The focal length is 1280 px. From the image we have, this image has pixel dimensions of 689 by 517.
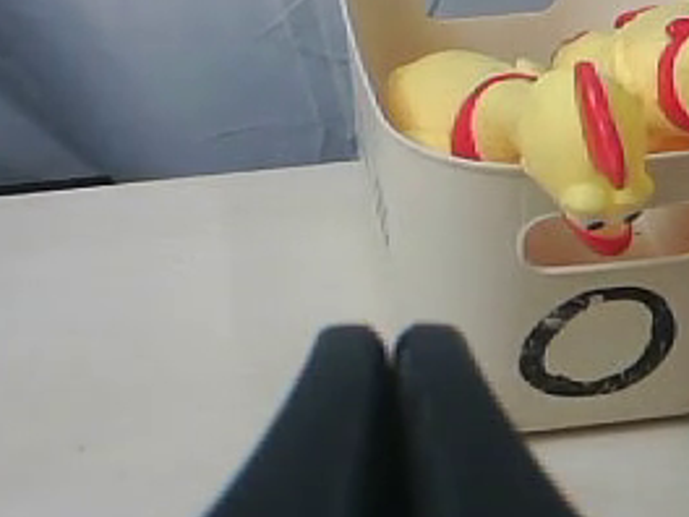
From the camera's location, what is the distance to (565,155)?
14.62 inches

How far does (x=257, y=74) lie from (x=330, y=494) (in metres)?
0.825

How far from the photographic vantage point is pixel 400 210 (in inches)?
20.79

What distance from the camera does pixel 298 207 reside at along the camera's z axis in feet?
2.376

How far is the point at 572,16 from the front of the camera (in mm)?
703

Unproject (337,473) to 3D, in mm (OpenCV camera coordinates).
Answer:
(0, 15, 92)

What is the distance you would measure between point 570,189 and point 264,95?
0.560 m

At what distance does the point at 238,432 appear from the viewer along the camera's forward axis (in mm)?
579

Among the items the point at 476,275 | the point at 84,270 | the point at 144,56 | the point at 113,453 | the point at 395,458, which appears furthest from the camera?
the point at 144,56

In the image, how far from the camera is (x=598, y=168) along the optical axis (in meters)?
0.361

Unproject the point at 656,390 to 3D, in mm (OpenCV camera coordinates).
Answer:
(132, 55, 557)

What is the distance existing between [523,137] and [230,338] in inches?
10.75

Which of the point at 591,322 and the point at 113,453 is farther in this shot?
the point at 113,453

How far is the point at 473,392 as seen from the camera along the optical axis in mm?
102

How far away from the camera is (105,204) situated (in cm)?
73.4

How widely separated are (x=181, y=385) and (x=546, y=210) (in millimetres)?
207

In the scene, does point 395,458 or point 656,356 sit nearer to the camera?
point 395,458

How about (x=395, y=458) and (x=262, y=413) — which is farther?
(x=262, y=413)

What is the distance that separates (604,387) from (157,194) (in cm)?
30.1

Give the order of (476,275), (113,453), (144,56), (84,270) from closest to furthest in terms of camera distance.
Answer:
(476,275) < (113,453) < (84,270) < (144,56)

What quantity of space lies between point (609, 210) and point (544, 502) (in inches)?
11.31

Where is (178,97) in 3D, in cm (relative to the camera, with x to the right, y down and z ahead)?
(-11.9, -11.4, 91.6)

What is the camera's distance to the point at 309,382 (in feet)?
0.346
